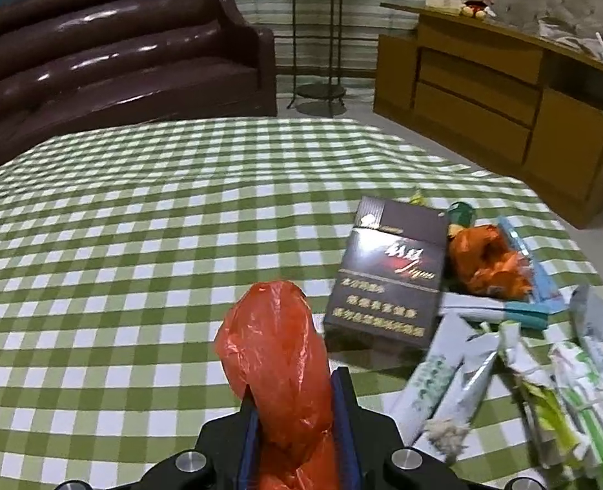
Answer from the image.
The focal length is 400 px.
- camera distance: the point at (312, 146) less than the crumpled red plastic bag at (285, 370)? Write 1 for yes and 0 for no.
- 0
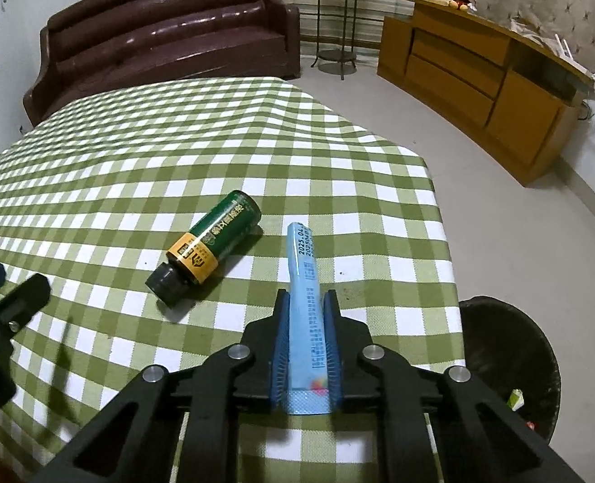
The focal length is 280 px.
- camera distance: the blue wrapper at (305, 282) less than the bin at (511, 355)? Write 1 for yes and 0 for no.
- 1
